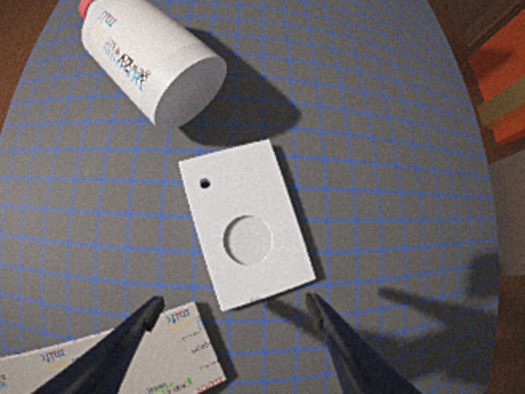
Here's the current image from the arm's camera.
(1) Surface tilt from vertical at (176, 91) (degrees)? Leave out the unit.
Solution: 1
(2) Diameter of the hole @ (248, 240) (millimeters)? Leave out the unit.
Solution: 33
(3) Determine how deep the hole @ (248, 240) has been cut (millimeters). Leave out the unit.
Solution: 4
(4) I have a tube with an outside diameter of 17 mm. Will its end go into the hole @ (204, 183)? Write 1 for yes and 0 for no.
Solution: 0
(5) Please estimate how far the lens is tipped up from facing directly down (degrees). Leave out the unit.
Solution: 16
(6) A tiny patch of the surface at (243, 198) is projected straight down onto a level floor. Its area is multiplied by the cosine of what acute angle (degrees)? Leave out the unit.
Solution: 0
